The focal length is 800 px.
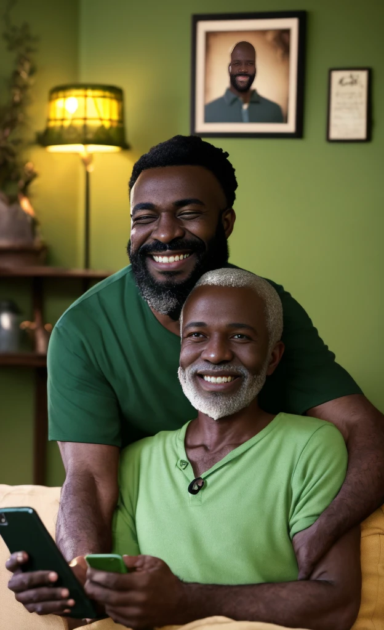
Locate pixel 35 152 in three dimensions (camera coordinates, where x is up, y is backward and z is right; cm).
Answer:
(77, -378, -74)

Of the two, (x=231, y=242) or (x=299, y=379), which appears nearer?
(x=299, y=379)

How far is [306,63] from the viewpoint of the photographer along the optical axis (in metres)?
3.65

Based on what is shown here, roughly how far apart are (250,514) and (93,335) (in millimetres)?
567

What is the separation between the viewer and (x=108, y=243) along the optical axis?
12.8ft

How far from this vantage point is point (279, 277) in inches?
148

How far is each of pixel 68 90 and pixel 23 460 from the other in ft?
5.74

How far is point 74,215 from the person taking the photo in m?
3.94

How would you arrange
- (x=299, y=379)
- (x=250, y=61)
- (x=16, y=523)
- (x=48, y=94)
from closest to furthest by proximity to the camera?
(x=16, y=523) < (x=299, y=379) < (x=250, y=61) < (x=48, y=94)

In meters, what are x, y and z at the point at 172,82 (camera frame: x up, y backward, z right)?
(1.11, -3.81, -0.10)

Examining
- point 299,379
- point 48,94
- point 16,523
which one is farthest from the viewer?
point 48,94

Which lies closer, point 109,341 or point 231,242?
point 109,341

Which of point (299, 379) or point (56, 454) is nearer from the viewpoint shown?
point (299, 379)

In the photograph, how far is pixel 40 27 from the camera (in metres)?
3.77

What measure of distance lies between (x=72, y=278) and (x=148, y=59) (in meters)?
1.11

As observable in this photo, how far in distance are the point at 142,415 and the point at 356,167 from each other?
87.3 inches

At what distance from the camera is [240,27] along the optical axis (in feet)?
12.1

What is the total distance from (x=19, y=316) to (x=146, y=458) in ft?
6.60

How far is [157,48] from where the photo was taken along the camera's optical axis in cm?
382

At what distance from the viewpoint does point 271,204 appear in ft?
12.3

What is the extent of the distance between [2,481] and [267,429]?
8.35ft

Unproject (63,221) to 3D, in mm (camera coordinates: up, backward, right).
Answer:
(459, -3898, -631)

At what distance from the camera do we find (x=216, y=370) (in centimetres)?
158
